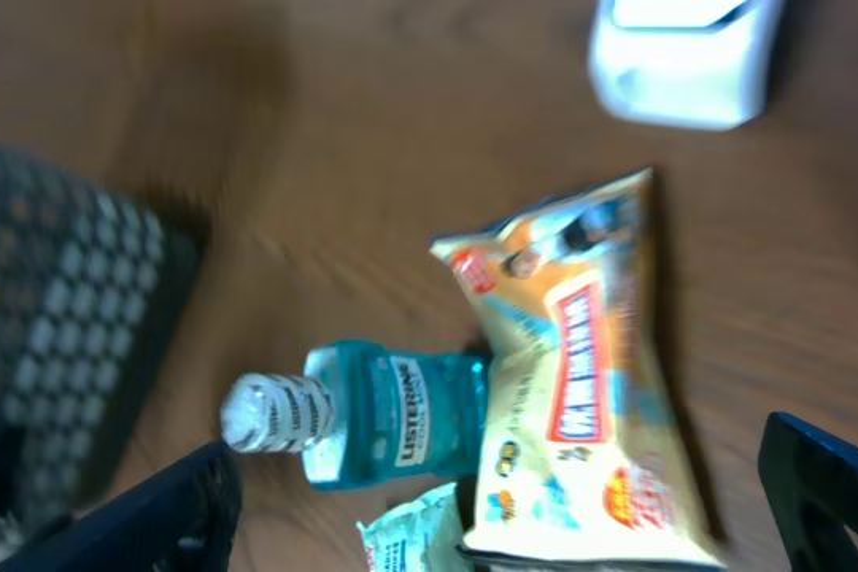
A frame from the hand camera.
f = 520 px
hand-cam up/down offset from the gripper's centerline to the yellow snack bag near (588, 498): Down 5 inches
sideways move to the white scanner near (680, 50): Right 4 inches
the blue bottle near (404, 431) separation from fingertips: 7 inches
EE-frame vertical error the white scanner near (680, 50): Up 3 inches
fingertip-to-yellow snack bag near (588, 498) lateral offset: Right 2 inches
the white scanner near (680, 50) depth estimate: 10 inches
